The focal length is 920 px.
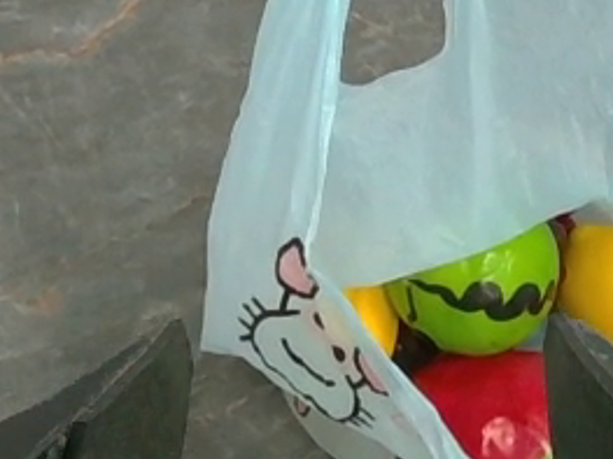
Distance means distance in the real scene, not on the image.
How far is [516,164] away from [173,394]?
25.6cm

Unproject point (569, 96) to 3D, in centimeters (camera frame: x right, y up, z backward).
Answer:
(10.2, 5.1, -34.5)

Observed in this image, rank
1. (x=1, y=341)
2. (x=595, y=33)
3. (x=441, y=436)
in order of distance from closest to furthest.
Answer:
(x=441, y=436)
(x=595, y=33)
(x=1, y=341)

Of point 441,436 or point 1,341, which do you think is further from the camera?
point 1,341

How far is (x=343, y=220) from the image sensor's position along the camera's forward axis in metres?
0.36

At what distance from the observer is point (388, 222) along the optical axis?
36.7cm

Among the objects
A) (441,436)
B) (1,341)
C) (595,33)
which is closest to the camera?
(441,436)

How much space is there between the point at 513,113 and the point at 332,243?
0.290 ft

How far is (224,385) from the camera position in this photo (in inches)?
18.79

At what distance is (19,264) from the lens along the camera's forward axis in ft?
1.56

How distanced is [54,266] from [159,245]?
0.182 feet

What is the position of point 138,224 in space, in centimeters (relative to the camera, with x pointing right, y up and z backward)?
(-9.0, 0.3, -50.4)

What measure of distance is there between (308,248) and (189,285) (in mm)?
204

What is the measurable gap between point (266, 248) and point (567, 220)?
0.21 m

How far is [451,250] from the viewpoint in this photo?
381 mm

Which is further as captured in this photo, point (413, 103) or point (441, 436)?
point (413, 103)

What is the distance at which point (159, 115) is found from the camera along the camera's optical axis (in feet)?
1.76

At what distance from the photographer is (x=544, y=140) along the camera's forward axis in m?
0.36

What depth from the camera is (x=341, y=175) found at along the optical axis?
35.1 centimetres

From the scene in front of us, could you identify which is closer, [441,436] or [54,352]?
[441,436]

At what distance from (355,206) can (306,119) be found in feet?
0.24

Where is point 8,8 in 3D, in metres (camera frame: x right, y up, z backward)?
(-0.172, 0.128, -0.541)

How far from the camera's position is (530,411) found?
413mm
